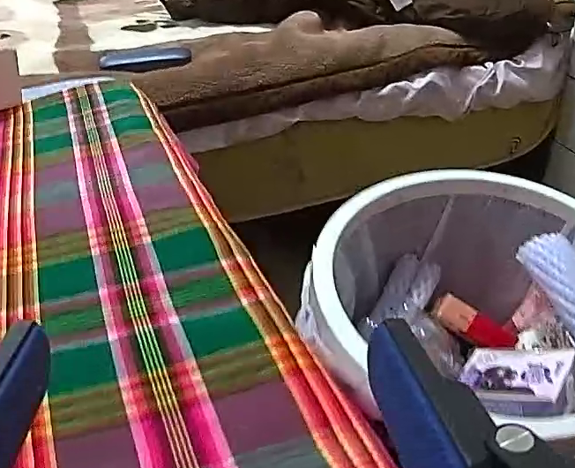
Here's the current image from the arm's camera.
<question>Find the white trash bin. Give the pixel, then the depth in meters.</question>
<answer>(484, 184), 0.40 metres</answer>
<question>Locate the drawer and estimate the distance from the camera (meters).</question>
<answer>Can't see any drawer</answer>
